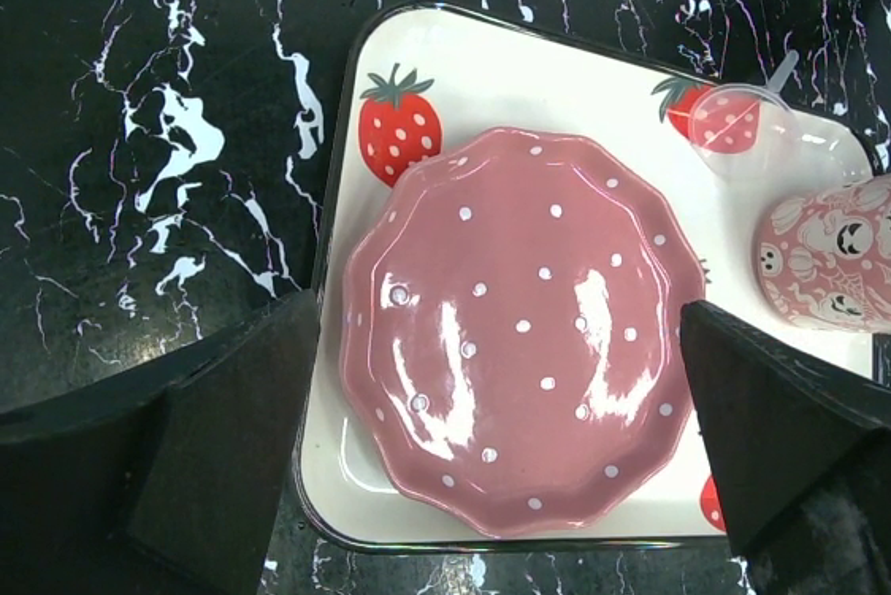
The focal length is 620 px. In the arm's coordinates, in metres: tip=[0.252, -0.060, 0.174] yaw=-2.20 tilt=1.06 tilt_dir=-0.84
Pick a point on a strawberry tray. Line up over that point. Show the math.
Strawberry tray: at (470, 73)
Where the gripper would land: (390, 319)
Error right in the image ≈ 0.037 m
Error up in the image ≈ 0.128 m
Image right, in the arm's axes = (cos(yaw), sin(yaw)) = (cos(-2.20), sin(-2.20)) = (-0.589, -0.808)
Image up, in the arm's axes = (-sin(yaw), cos(yaw)) = (0.808, -0.589)
Move = error right × image right + error up × image up = 0.037 × (-0.589, -0.808) + 0.128 × (0.808, -0.589) = (0.082, -0.105) m
Target = tip + move = (0.252, -0.060) + (0.082, -0.105) = (0.334, -0.165) m
Length of the move = √(0.082² + (-0.105)²) = 0.133 m
Lined up before moving (within 0.02 m)? 0.133 ≥ 0.02, so no
